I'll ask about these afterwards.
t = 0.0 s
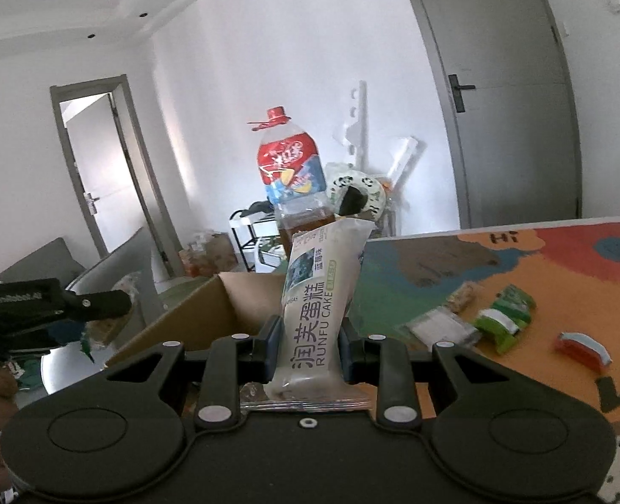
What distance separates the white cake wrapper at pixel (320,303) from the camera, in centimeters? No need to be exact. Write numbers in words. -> Thirteen centimetres.
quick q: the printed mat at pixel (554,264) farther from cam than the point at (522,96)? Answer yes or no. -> No.
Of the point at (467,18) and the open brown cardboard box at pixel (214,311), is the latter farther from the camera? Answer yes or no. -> No.
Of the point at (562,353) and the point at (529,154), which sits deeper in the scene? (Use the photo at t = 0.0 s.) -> The point at (529,154).
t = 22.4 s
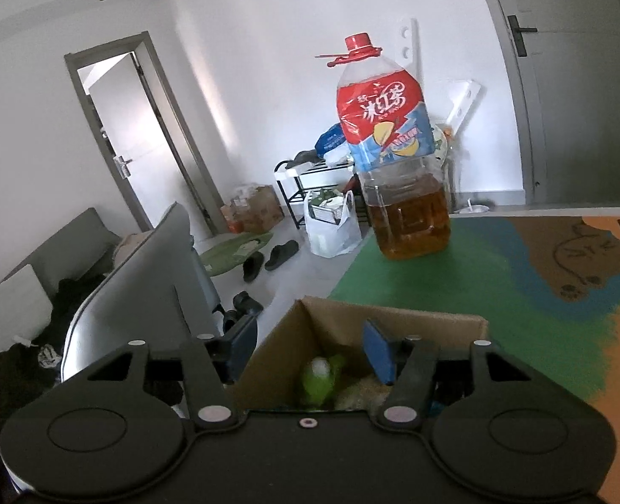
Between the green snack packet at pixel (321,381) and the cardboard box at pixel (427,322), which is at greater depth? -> The green snack packet.
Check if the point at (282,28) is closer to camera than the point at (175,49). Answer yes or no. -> Yes.
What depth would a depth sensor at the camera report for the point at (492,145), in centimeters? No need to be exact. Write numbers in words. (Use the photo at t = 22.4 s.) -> One hundred forty-nine centimetres.
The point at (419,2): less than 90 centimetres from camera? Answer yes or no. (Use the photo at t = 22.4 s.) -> No.
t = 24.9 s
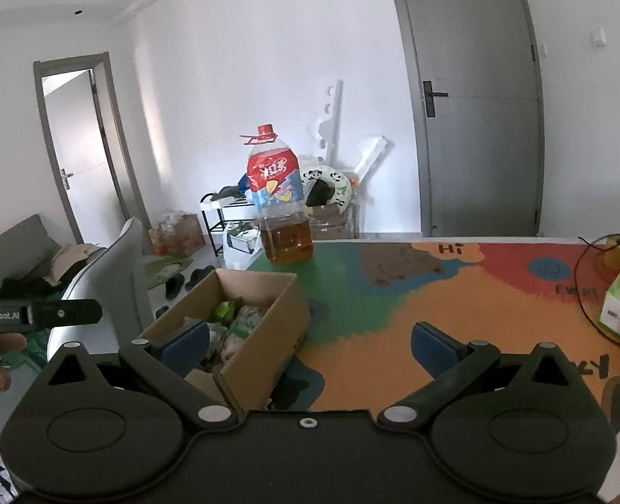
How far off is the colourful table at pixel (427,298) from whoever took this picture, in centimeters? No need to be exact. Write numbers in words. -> Forty-nine centimetres.
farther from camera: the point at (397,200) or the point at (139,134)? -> The point at (139,134).
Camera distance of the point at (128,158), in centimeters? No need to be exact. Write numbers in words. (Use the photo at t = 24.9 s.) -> Two hundred forty centimetres.
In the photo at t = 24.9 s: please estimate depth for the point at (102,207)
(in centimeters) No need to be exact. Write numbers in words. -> Two hundred fifty-five centimetres.
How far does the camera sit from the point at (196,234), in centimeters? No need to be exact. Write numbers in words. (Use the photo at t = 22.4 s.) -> Two hundred eighty-five centimetres.
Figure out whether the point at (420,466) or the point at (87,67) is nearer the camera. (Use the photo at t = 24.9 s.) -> The point at (420,466).
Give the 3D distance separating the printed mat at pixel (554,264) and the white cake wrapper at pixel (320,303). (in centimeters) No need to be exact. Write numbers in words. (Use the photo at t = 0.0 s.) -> Forty-one centimetres.
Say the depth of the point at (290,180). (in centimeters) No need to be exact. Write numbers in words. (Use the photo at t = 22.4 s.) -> Two hundred thirty centimetres.
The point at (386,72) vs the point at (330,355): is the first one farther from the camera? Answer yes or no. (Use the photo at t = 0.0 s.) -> Yes.
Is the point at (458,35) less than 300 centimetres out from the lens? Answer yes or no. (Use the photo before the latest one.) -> Yes.
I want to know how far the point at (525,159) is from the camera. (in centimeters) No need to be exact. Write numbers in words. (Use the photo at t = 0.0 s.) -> One hundred forty-eight centimetres.
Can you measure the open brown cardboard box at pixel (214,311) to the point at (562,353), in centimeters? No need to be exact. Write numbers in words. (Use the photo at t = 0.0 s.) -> Forty centimetres.
